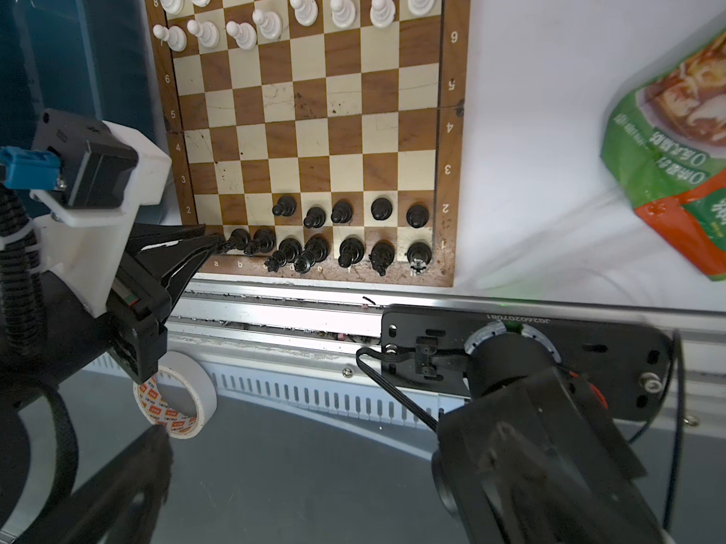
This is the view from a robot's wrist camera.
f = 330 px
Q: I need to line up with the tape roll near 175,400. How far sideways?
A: Left by 18 cm.
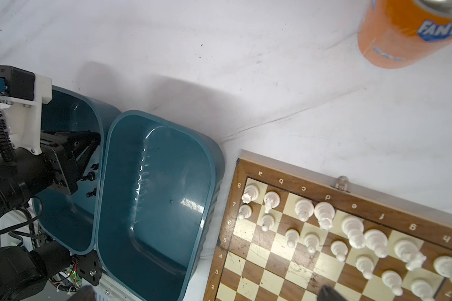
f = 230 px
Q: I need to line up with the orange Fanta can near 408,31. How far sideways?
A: Right by 12 cm.
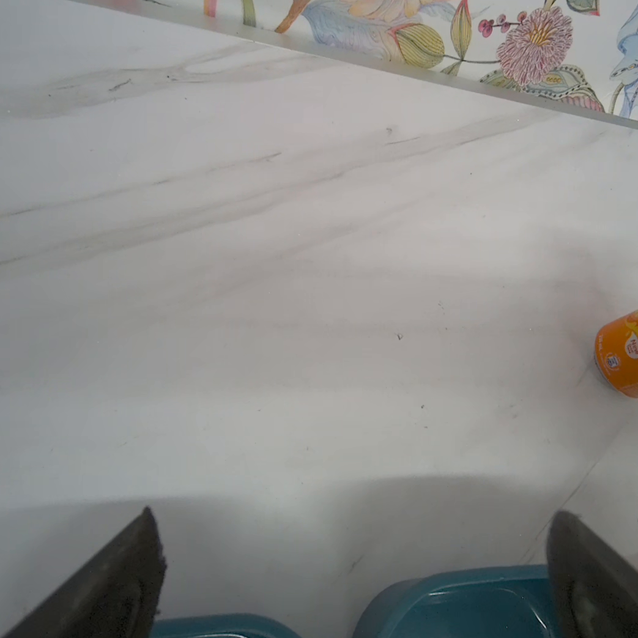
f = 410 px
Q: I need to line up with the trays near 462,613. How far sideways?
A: Right by 7 cm.
